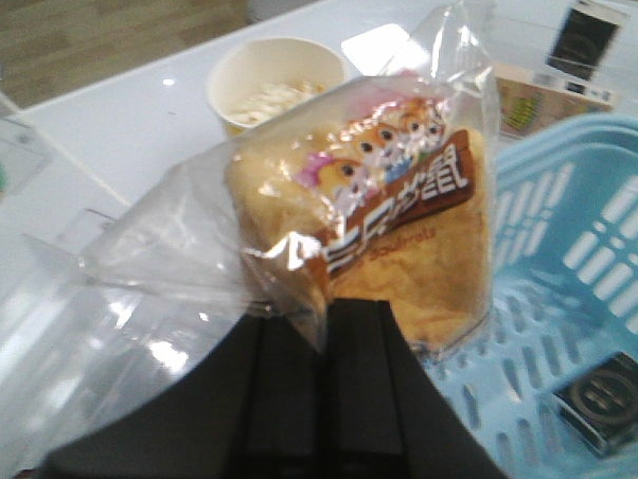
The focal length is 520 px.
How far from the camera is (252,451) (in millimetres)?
74

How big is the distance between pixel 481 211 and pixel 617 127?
301mm

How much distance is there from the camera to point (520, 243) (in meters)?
0.470

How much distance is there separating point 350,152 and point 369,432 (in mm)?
59

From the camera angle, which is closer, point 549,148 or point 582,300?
point 549,148

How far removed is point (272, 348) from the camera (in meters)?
0.097

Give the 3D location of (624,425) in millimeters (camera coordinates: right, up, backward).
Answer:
(229, -139, -397)

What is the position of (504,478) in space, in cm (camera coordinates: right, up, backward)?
(2.4, -3.1, -7.0)

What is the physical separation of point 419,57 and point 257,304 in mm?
86

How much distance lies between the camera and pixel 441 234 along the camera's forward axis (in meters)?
0.136

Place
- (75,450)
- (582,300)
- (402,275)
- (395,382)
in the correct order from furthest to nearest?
(582,300) > (402,275) > (395,382) > (75,450)

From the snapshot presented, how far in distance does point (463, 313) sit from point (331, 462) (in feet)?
0.290

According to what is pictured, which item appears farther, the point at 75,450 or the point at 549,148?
the point at 549,148

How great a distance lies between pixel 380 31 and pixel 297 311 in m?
0.710

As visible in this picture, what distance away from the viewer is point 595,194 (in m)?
0.420

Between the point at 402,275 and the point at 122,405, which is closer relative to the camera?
the point at 402,275

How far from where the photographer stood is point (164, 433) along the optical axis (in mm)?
71

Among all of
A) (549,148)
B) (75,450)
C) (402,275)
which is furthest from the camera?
(549,148)

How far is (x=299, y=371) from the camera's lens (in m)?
0.091

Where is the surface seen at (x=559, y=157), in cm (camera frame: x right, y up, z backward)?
(17.6, 6.0, -38.1)

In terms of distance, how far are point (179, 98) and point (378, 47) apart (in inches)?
11.11

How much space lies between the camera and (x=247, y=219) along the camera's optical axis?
4.17 inches

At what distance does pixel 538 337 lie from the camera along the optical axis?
47.8cm
